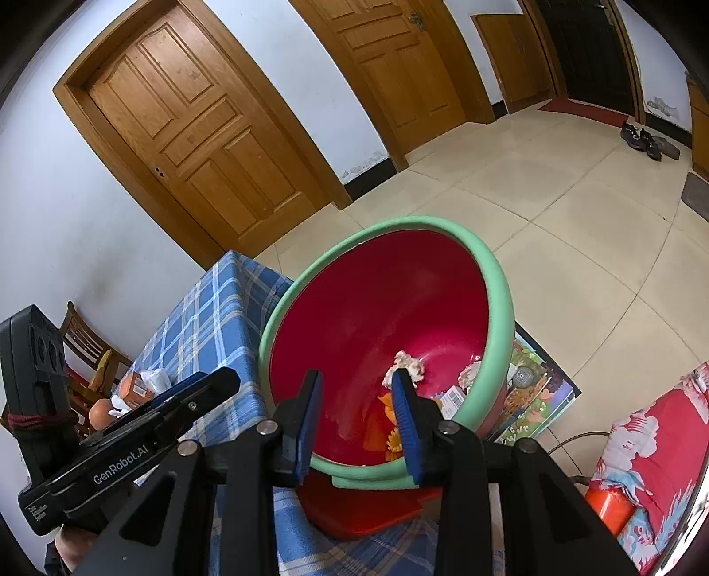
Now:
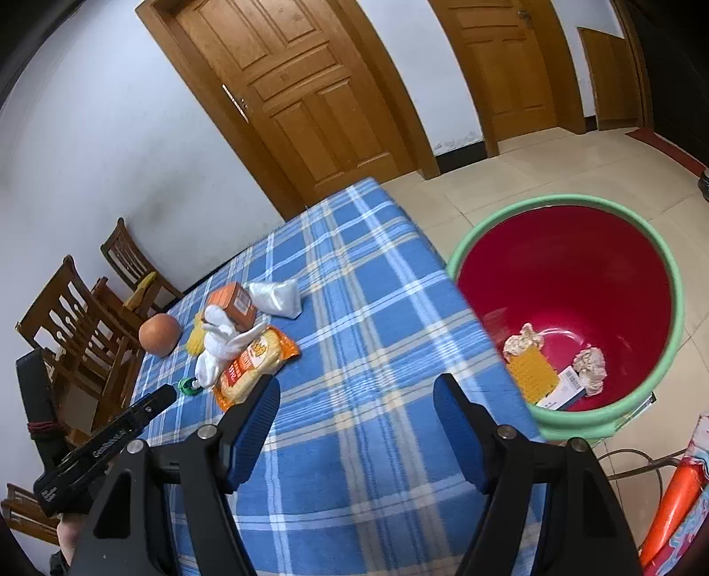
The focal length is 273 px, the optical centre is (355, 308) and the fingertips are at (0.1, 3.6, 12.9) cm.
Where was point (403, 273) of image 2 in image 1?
[219, 352]
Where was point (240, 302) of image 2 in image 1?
[138, 388]
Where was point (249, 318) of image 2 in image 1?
[147, 398]
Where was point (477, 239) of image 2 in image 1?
[294, 298]
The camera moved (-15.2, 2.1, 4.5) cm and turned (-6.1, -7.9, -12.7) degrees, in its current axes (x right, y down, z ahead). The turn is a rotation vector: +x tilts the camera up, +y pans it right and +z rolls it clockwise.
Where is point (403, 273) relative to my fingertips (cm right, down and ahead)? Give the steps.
Same point in image 1: (219, 352)
Lens distortion: too large to triangulate
Depth by eye ≈ 23.7 cm
Right of the camera = (x - centre x) * depth / focal length = (403 - 355) * 23.7 / 273 = 4.2 cm
Down from the camera = (y - centre y) * depth / focal length = (273 - 308) * 23.7 / 273 = -3.0 cm
From the fingertips = (right, down, depth) - fingertips = (4.2, -3.0, 23.7) - (0.1, 3.6, 12.9) = (4.1, -6.6, 10.8) cm
Between the fingers? no
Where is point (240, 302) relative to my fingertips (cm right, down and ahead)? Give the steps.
Same point in image 1: (138, 388)
Lens distortion: too large to triangulate
Depth by eye ≈ 28.7 cm
Right of the camera ≈ -12.9 cm
Down from the camera ≈ -0.6 cm
From the fingertips = (right, down, depth) - fingertips = (-12.9, -0.6, 28.7) - (0.1, 3.6, 12.9) = (-13.0, -4.2, 15.8) cm
Between the fingers? no
